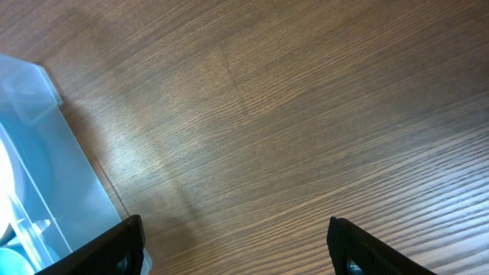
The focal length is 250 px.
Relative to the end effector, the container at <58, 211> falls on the left.
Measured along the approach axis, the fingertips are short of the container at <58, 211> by fourteen centimetres.
